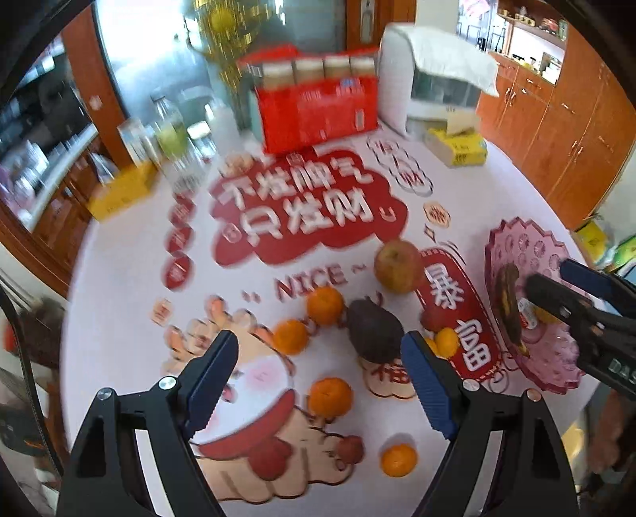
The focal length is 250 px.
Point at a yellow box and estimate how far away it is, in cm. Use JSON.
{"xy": [133, 183], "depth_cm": 40.2}
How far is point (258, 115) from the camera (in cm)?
41.8
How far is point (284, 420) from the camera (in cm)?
23.4
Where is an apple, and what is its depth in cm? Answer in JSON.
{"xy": [398, 266], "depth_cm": 27.2}
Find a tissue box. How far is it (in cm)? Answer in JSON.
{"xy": [460, 149], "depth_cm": 42.2}
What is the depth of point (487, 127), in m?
1.465
